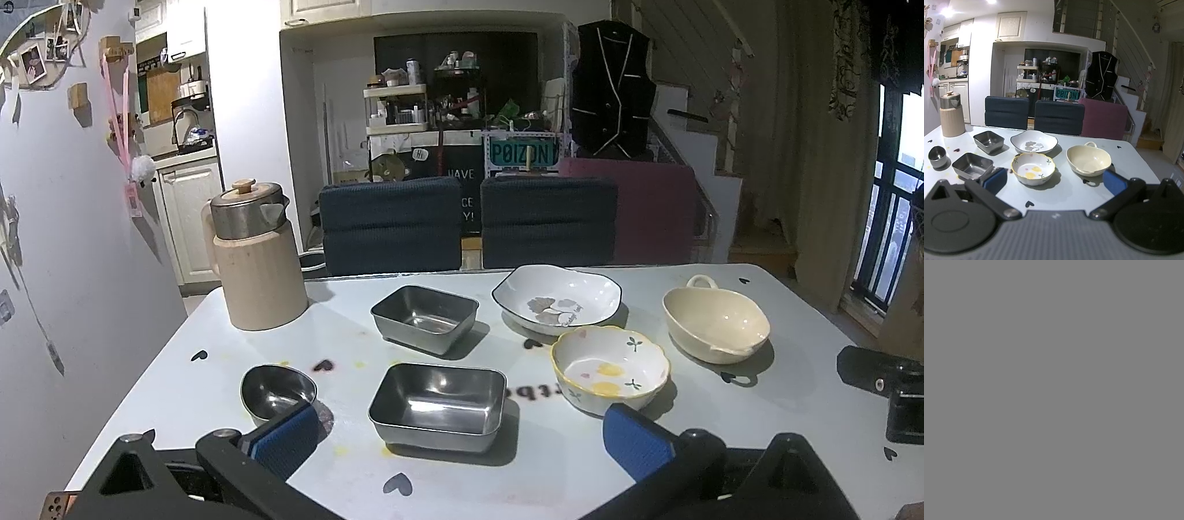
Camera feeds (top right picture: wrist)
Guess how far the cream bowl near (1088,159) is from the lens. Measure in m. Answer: approx. 0.57m
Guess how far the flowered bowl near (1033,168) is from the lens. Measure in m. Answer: approx. 0.49m
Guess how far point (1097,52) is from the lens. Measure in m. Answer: approx. 1.76m
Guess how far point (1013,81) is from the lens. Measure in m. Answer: approx. 2.40m
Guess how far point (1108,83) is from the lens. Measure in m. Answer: approx. 1.90m
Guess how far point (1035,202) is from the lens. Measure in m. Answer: approx. 0.37m
